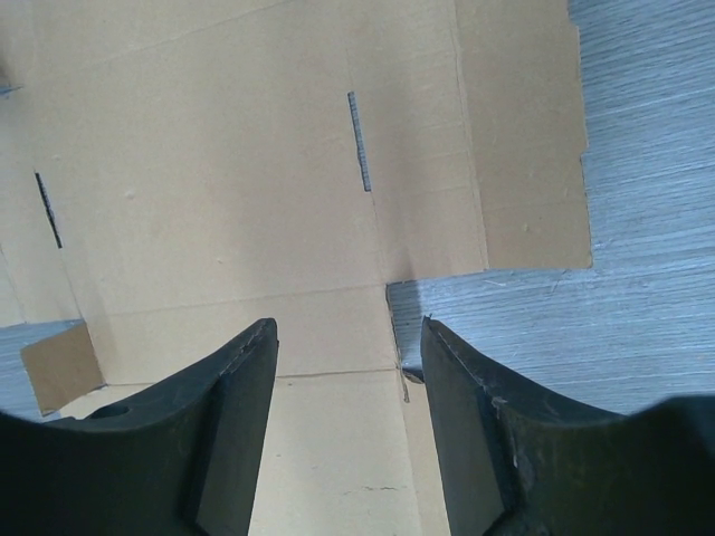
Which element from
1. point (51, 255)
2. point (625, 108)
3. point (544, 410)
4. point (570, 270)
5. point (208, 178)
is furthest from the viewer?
point (51, 255)

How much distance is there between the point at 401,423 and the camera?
1.011 feet

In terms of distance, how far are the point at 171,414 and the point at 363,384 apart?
0.247 m

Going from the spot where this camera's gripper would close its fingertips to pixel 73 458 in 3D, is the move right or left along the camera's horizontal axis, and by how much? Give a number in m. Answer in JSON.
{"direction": "left", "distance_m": 0.028}

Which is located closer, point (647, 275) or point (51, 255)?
point (647, 275)

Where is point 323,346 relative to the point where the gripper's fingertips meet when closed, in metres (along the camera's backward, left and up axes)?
(-0.160, 0.018, -0.034)

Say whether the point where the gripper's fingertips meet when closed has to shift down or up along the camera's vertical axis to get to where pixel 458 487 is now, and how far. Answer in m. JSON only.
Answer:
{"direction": "down", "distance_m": 0.029}

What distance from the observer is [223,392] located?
89mm

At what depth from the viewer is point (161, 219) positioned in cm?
31.7

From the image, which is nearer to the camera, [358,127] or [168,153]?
[358,127]

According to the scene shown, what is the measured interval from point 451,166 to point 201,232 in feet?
0.582

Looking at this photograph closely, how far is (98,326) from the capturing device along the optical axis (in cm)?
35.7

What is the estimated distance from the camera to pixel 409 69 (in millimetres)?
252

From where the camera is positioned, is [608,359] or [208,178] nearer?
[608,359]

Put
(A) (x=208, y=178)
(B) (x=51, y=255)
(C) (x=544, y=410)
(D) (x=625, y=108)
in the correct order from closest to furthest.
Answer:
(C) (x=544, y=410) < (D) (x=625, y=108) < (A) (x=208, y=178) < (B) (x=51, y=255)

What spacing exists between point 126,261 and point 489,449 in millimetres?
328

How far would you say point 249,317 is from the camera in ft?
1.044

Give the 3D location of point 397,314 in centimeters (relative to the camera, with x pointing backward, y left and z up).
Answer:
(-29.0, -3.0, -2.7)

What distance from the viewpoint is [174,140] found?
299 mm

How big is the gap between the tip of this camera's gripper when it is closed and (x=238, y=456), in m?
0.060

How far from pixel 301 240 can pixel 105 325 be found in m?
0.189

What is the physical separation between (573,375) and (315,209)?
193 mm

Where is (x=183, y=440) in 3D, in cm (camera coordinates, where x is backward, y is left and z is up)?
(-6.9, 2.6, -2.6)

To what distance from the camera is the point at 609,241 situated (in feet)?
0.812

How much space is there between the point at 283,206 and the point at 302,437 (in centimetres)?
17.4

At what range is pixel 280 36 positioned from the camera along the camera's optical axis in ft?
0.870

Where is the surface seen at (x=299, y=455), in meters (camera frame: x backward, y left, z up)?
(-0.337, 0.040, -0.140)
